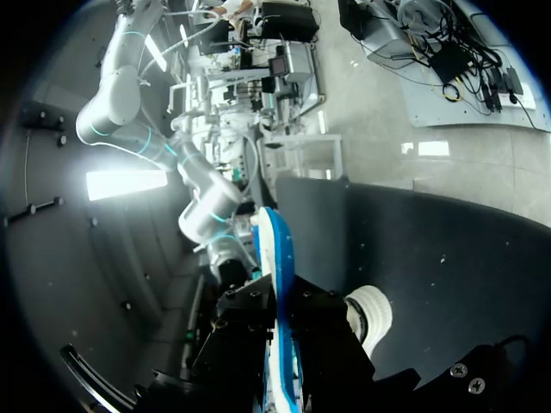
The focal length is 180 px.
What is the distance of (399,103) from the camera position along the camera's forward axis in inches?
26.86

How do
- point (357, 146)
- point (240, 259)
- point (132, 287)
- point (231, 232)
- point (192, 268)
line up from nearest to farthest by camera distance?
point (240, 259), point (231, 232), point (357, 146), point (132, 287), point (192, 268)

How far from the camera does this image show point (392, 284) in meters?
0.173

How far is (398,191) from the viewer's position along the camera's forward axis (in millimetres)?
158

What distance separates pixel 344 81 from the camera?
1060 mm

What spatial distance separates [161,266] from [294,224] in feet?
13.327

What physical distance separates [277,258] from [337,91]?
1.547 meters

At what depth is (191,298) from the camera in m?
3.571

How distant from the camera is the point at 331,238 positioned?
12.84 inches

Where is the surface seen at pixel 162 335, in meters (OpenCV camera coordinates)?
(-2.225, 2.356, 2.270)

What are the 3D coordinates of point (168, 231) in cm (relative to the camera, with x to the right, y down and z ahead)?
(-276.9, 51.4, 387.6)

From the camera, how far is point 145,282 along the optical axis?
2.520 meters

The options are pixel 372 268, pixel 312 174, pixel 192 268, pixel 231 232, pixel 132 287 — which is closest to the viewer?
pixel 372 268

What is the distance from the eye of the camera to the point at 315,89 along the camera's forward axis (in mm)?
1389

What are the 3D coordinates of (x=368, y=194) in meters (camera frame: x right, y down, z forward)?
(0.108, -0.021, 0.206)

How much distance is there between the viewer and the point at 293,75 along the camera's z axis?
1.374m

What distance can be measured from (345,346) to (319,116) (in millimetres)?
1866

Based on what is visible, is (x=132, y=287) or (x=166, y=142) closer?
(x=166, y=142)

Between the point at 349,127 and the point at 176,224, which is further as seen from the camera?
the point at 176,224

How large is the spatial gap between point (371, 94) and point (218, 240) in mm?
1166

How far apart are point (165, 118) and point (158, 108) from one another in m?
0.369

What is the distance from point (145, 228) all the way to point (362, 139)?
3810 mm

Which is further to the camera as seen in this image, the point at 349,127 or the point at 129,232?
the point at 129,232
